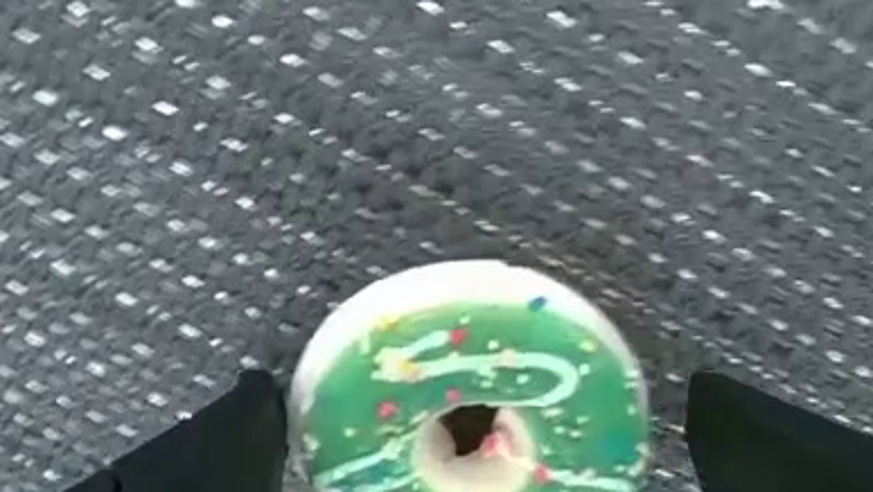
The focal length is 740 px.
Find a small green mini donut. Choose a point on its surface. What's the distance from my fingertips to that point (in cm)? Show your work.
Where the fingertips would meet: pixel (492, 401), depth ≈ 10.9 cm
Small green mini donut: pixel (470, 398), depth ≈ 8.9 cm
Forward = object depth - fingertip depth = 8.9 - 10.9 = -2.0 cm
Right of the fingertips ≈ -0.5 cm
Down from the fingertips ≈ -0.4 cm
Straight-line distance = sqrt(forward^2 + right^2 + down^2) = sqrt((-2.0)^2 + (-0.5)^2 + (-0.4)^2) = 2.1 cm
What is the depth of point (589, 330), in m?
0.087
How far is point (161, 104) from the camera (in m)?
0.101
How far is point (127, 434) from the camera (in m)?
0.117
